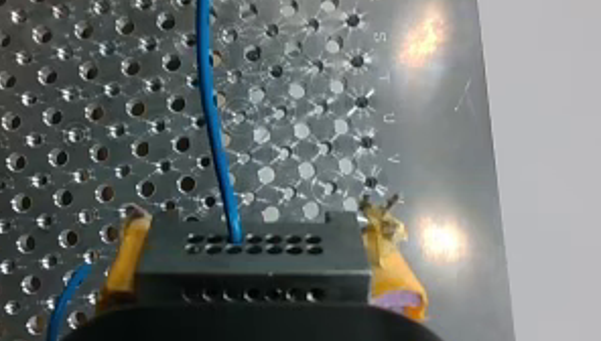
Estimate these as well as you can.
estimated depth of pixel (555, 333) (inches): 12.9
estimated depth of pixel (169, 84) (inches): 11.8
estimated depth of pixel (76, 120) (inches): 11.6
